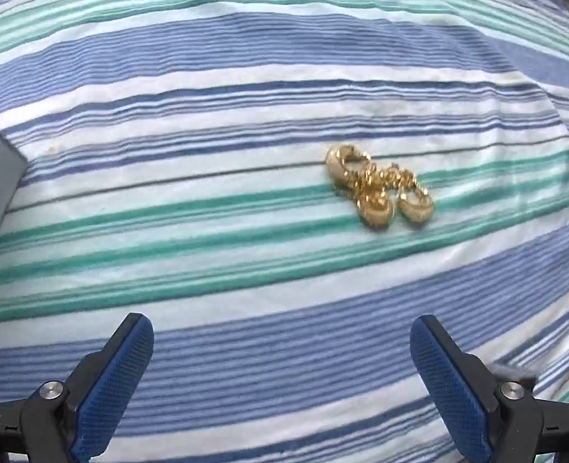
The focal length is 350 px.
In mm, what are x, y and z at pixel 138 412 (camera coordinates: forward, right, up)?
(146, -73, -91)

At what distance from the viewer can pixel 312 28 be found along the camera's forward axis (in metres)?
0.222

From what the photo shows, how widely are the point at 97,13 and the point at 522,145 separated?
1.176 ft

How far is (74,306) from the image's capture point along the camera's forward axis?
6.00 inches

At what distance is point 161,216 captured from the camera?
0.566 feet

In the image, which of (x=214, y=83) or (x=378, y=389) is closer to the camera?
(x=378, y=389)

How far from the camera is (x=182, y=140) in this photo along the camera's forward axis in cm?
18.5

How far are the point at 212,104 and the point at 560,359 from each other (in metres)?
0.314

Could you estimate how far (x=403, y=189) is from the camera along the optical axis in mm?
200

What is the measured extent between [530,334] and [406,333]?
109mm

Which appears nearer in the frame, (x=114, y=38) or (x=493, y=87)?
(x=114, y=38)

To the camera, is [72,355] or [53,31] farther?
[53,31]

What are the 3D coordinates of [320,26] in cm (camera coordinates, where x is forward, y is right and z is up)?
(22.4, 2.7, 15.2)

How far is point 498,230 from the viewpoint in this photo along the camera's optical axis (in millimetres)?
209

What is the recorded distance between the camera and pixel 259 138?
193 mm

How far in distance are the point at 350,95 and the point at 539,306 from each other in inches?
8.07

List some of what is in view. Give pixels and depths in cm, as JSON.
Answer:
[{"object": "striped bedspread", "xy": [227, 77], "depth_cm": 20.0}]

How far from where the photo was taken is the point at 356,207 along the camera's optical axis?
0.632 feet
